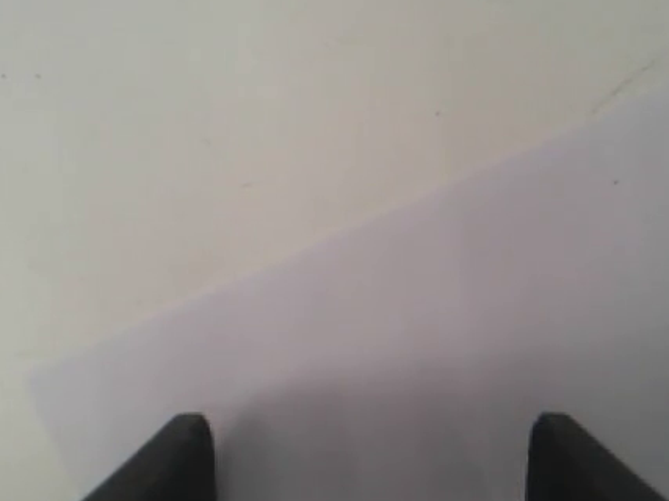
Q: Figure out whether the paper sheet at x=489, y=284 lies left or right of the hand.
A: right
Q: Is the paper sheet at x=489, y=284 beyond where the jaws end up after a 4 centimetres advance along their pointing direction?
A: No
Q: wrist cam says up or down from the gripper axis for the paper sheet at x=489, y=284?
A: up
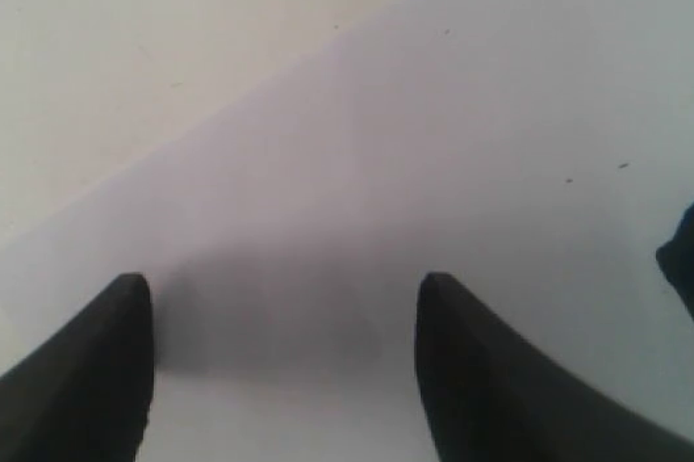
Q: Figure out whether the white paper sheet at x=412, y=164 lies left or right of the hand.
A: right
Q: Is the white paper sheet at x=412, y=164 beyond where the jaws end up after a 1 centimetre advance along their pointing direction?
A: Yes
Q: wrist cam says up or down from the gripper axis for the white paper sheet at x=412, y=164?
A: up
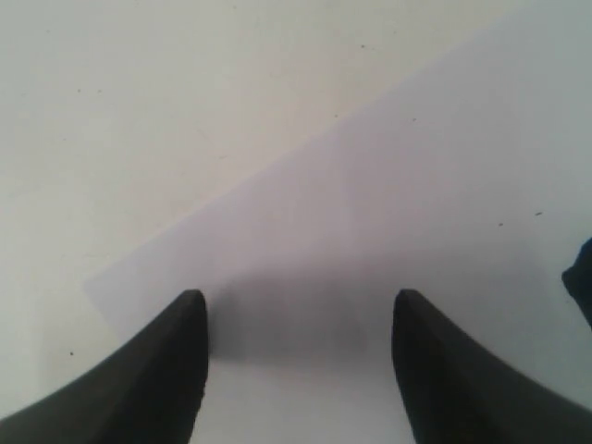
Q: Figure out whether the paper at x=416, y=212 lies left or right of the hand.
A: right
Q: Is the paper at x=416, y=212 beyond where the jaws end up after a 1.2 centimetres advance along their pointing direction?
A: Yes
Q: wrist cam says up or down from the gripper axis for the paper at x=416, y=212?
A: up
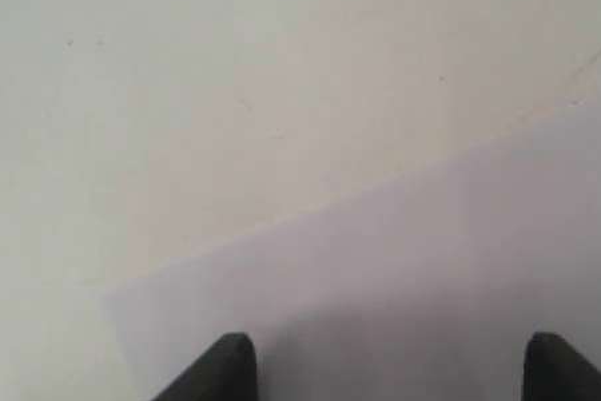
Q: Figure out whether the paper at x=490, y=262 lies left or right of the hand.
A: right
Q: wrist cam says up or down from the gripper axis for the paper at x=490, y=262?
A: up
